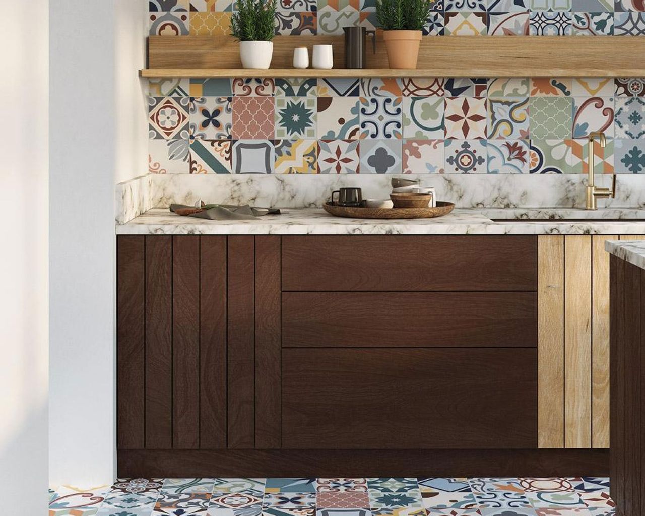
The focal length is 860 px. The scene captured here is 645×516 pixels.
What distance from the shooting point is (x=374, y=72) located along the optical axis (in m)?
3.32

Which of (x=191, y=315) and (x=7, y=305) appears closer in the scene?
(x=7, y=305)

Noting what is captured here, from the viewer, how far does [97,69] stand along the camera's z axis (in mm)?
2826

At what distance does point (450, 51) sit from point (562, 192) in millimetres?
744

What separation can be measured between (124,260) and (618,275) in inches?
62.1

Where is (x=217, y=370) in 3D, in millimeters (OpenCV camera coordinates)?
(-358, 382, 2922)

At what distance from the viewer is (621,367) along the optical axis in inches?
87.0

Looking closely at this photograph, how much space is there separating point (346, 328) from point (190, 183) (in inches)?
41.1

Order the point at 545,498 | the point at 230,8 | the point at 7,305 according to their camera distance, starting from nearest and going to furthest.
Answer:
the point at 7,305 < the point at 545,498 < the point at 230,8

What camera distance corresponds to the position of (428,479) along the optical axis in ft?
9.75

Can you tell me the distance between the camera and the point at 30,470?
1.86m

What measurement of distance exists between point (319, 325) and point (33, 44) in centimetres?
141

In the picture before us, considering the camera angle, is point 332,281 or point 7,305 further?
point 332,281

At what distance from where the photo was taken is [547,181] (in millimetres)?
3551

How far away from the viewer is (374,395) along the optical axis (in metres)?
2.92

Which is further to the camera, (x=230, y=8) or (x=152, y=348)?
(x=230, y=8)

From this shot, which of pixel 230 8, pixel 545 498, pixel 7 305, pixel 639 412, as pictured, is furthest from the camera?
pixel 230 8

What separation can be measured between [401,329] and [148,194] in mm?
1215

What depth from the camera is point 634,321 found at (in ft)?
6.84

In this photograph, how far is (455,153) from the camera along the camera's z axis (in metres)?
3.54

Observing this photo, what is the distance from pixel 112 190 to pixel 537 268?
4.76ft

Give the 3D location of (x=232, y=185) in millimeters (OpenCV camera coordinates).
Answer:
(-371, -298, 3537)

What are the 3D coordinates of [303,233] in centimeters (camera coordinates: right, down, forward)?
(-7, -8, 288)
